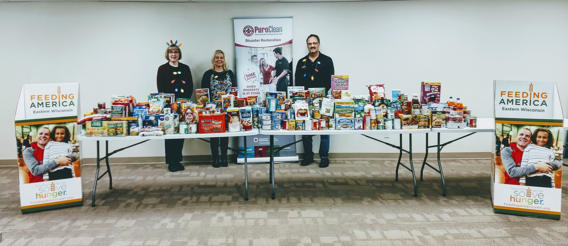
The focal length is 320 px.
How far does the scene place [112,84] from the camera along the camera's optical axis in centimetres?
482

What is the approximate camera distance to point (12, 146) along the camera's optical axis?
15.9ft

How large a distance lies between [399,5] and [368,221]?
11.5 feet

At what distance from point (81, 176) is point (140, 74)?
2116 millimetres

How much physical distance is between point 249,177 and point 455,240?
2465 mm

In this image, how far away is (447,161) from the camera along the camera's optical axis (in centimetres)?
496

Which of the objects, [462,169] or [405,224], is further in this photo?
[462,169]

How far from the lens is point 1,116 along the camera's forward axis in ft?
15.7

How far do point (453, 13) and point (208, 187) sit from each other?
437cm

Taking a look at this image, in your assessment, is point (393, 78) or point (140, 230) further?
point (393, 78)

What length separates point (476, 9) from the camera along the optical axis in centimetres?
482

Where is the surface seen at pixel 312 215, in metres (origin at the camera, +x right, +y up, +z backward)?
(0.26, -0.85, -2.91)

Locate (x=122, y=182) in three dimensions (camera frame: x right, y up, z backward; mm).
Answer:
(-2018, -749, -3971)

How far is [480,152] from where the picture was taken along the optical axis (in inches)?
201

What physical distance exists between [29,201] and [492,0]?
637 centimetres

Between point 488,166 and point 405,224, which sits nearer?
point 405,224

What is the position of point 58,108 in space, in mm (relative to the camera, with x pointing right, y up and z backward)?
(-2151, 139, -3033)

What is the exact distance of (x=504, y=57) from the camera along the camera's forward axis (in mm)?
4898

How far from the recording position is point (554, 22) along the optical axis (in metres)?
4.82

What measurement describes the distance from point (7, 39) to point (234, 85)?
11.0ft

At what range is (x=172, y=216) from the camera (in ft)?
9.61
